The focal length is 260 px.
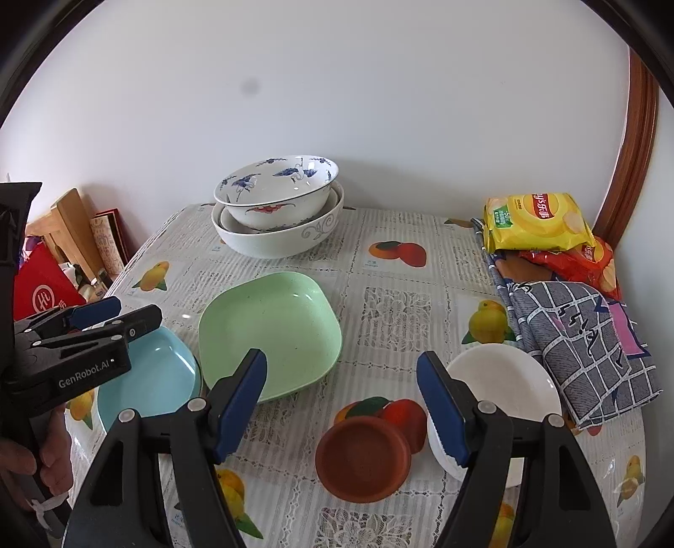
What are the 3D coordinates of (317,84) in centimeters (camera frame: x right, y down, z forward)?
(-4.0, -32.6, 32.2)

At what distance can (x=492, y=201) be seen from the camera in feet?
1.170

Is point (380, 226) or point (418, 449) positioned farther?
point (380, 226)

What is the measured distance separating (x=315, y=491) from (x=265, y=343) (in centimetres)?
16.0

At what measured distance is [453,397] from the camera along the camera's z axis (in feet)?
0.249

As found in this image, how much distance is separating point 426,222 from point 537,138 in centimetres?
27.7

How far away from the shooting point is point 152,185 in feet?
1.566

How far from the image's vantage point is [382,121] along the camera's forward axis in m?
0.355

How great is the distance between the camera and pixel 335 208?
322mm

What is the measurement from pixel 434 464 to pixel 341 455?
8.4cm

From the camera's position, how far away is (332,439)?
17.6 cm

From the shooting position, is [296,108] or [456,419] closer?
[456,419]

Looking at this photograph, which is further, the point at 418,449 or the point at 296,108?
the point at 296,108

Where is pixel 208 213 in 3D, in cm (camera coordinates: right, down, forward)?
(-27.3, -15.0, 46.5)

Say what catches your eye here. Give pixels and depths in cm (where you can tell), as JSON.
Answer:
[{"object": "folded checked cloth", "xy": [589, 337]}, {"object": "small white bowl", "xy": [505, 384], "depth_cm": 19.1}, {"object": "blue plate", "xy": [152, 380], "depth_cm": 22.2}, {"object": "small brown dish", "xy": [362, 460], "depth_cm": 17.3}]

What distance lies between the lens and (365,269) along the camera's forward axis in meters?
0.340

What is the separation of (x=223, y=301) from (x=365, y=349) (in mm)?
169

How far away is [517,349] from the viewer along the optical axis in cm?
18.7
